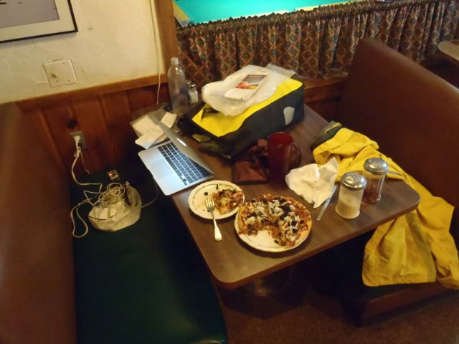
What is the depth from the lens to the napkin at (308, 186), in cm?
130.7
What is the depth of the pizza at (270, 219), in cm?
116.7
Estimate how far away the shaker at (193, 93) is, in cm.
183.7
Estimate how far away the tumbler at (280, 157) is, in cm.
131.3
